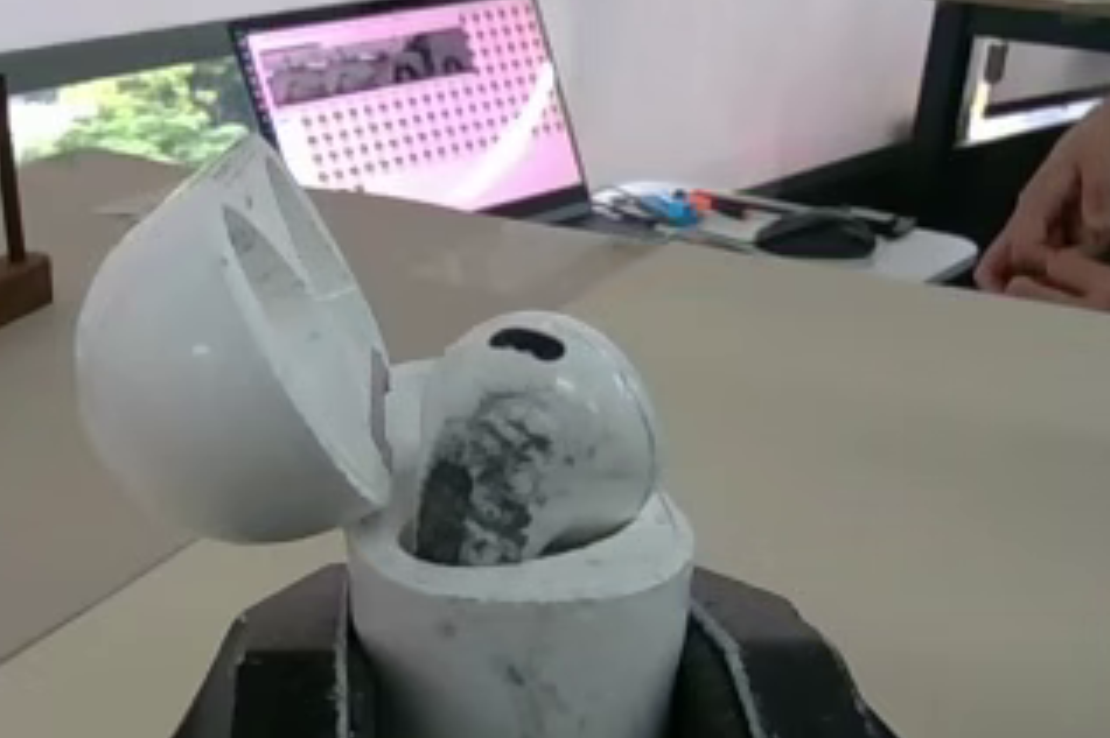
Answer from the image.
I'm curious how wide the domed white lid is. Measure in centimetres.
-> 1.8 cm
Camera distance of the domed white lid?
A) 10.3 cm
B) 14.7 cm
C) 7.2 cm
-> C
